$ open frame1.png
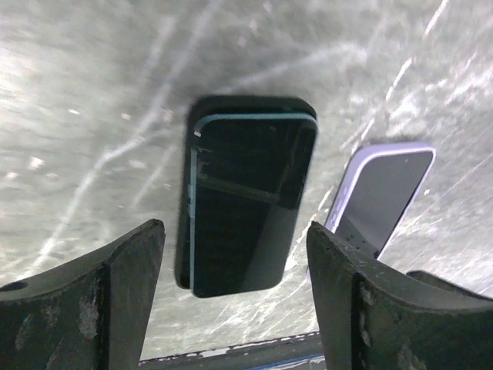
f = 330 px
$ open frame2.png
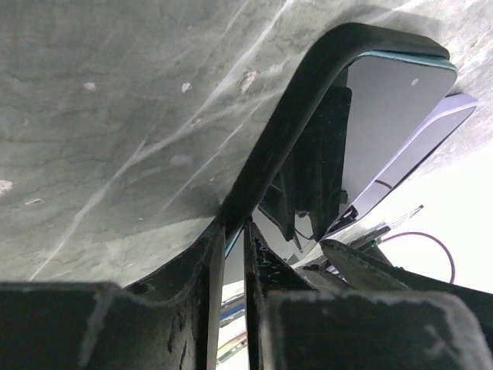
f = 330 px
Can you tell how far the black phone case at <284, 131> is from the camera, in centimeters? 11.3 cm
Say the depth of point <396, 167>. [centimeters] 24.3 cm
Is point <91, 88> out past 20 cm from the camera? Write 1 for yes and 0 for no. 0
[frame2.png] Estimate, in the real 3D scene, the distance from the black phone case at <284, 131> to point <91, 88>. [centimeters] 6.3 cm
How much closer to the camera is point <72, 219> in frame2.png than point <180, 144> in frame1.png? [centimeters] 8.5 cm
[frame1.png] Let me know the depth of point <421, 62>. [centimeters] 21.0 cm
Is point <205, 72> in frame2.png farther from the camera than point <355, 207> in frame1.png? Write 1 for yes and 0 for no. 0
